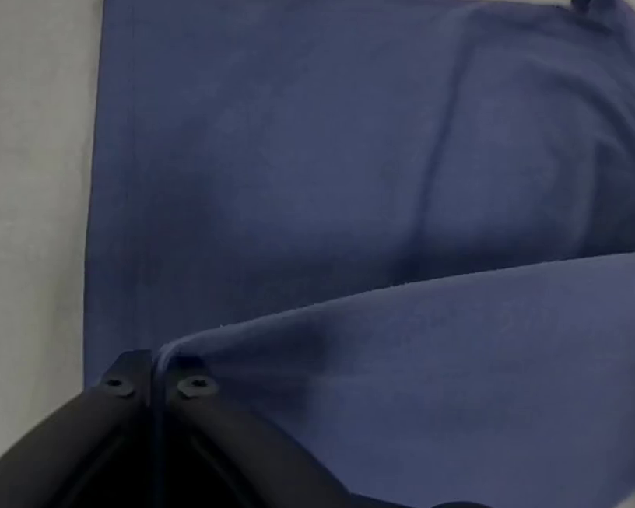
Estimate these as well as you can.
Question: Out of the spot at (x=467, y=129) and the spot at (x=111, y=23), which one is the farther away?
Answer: spot at (x=467, y=129)

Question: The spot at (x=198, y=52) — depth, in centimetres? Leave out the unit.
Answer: 21.8

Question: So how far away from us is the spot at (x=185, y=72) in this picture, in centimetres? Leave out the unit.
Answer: 20.9

